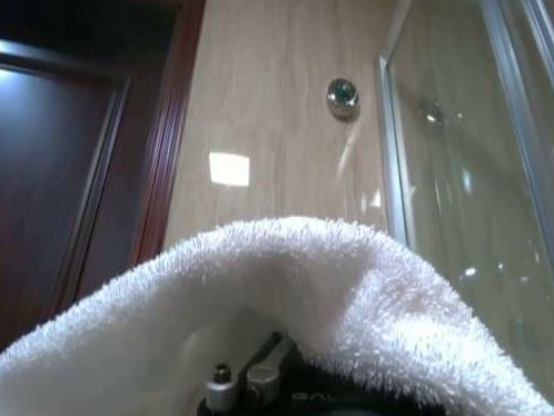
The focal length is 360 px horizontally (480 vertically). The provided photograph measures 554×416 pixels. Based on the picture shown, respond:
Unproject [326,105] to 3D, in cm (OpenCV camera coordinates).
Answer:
(13.8, -21.2, 97.5)

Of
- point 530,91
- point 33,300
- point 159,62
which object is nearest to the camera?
point 530,91

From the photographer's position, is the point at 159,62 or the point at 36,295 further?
the point at 159,62

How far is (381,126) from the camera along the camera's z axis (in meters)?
0.962

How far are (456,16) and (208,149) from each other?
1.981 ft

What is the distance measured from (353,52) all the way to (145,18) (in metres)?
0.597

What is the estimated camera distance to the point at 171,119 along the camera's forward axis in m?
0.867

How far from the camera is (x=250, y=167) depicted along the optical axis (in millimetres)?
873

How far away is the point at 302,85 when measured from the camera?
99.2cm

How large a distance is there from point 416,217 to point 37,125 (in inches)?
37.25

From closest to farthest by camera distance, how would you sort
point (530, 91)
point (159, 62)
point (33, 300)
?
point (530, 91)
point (33, 300)
point (159, 62)

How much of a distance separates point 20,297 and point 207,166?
1.440 feet

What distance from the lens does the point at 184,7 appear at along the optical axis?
1021 millimetres

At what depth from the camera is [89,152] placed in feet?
3.069

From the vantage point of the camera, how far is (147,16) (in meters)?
1.037

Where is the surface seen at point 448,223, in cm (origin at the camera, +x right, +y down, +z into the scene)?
(37.6, 2.4, 75.3)

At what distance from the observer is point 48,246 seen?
2.784 ft

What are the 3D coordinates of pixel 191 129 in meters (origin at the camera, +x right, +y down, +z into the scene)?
(-0.200, -0.142, 0.889)

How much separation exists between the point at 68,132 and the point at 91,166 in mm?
101

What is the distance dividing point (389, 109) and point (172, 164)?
0.570 meters

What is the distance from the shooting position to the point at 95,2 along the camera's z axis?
1.021 metres

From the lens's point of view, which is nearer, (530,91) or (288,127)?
(530,91)

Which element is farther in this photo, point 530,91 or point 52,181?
point 52,181
